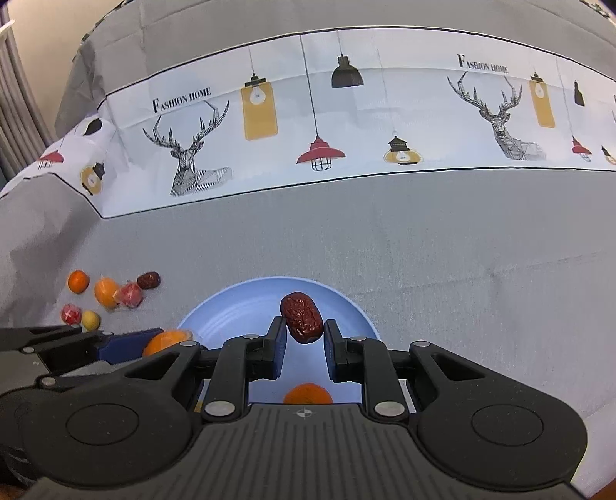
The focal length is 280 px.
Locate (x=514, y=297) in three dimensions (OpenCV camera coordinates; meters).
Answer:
(0.223, 0.042, 0.244)

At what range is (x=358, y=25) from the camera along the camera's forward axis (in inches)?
15.79

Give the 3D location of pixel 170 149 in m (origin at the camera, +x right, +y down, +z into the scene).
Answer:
(-0.275, -0.222, 0.518)

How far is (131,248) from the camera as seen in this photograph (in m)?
0.401

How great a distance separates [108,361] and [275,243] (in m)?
0.248

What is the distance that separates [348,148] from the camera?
1.535 feet

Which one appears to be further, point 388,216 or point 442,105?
point 442,105

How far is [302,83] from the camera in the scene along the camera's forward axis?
0.458 metres

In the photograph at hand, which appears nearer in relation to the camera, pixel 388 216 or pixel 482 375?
pixel 482 375

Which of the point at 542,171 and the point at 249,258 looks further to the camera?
the point at 542,171

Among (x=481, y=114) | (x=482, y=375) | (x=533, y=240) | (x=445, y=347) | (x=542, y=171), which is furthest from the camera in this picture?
(x=481, y=114)

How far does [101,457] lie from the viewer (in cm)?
3.4

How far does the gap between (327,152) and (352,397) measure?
0.389 m

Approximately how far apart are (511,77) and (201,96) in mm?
649

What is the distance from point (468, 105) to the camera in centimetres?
43.8

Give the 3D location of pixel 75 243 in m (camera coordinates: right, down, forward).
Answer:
(-0.405, -0.024, 0.393)

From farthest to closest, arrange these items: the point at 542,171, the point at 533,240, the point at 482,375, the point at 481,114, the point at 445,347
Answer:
the point at 481,114 → the point at 542,171 → the point at 533,240 → the point at 445,347 → the point at 482,375

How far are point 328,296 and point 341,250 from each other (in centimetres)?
8.3

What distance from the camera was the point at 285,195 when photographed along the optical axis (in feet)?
1.397

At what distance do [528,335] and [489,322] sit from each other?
46 mm

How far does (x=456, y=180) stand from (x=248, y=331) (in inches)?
14.37

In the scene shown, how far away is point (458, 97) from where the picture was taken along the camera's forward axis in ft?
1.434

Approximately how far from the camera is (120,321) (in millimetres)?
306
